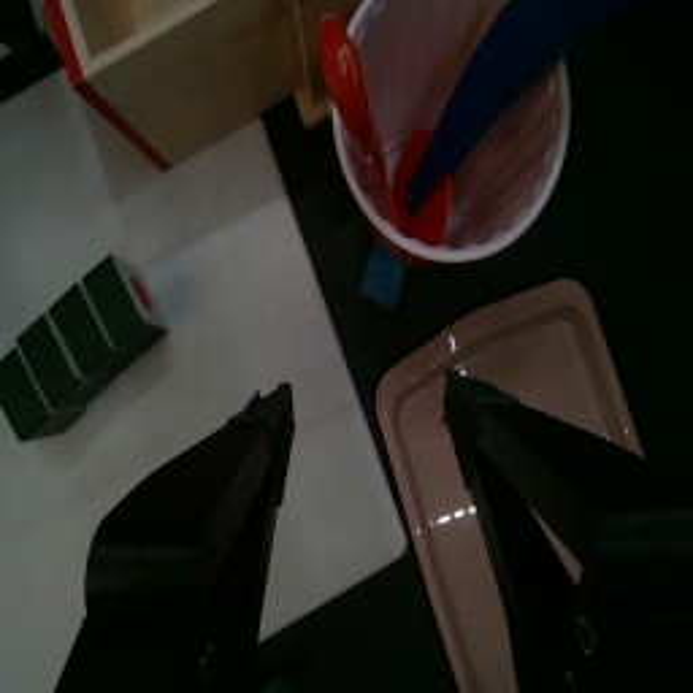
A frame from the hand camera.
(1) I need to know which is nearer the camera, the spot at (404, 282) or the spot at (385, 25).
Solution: the spot at (385, 25)
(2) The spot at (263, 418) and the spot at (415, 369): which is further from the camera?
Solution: the spot at (415, 369)
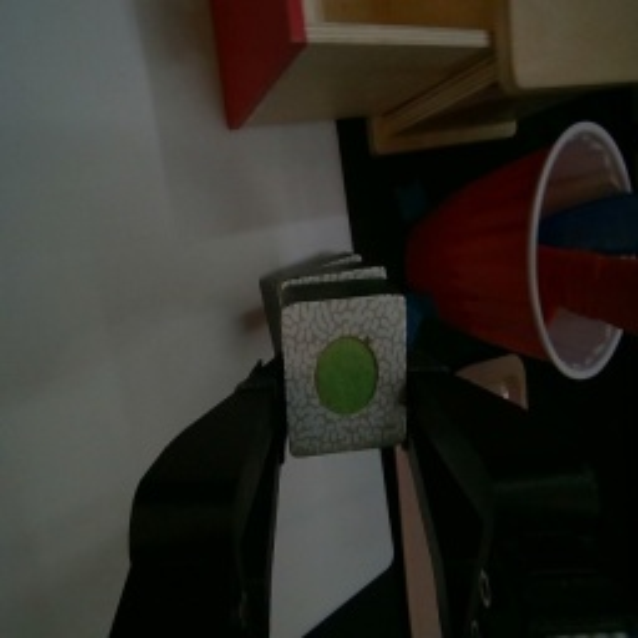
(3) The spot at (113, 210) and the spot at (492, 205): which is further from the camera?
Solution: the spot at (492, 205)
